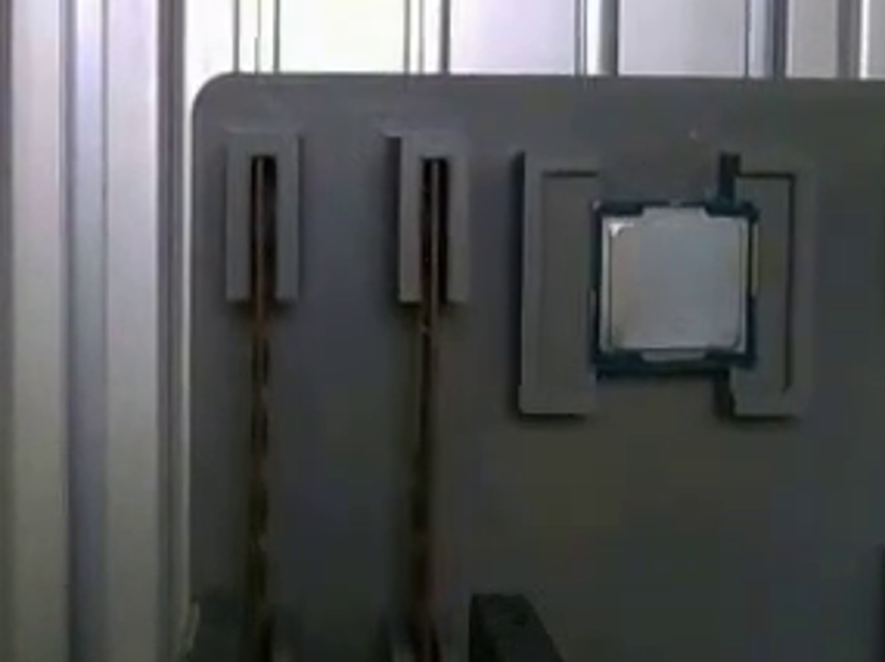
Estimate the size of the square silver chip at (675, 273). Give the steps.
Physical span ~ 3.5 cm
Edge pixels: (675, 206), (675, 365)
Apparent span = 365 - 206 = 159 px
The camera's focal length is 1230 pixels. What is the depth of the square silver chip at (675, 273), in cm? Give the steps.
Depth = focal length * physical span / apparent span = 1230 * 3.5 / 159 = 27.1 cm
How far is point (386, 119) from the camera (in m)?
0.274
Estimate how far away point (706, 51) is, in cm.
28.1
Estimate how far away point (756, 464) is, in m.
0.279
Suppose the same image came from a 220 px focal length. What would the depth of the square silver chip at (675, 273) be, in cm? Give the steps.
Depth = focal length * physical span / apparent span = 220 * 3.5 / 159 = 4.8 cm
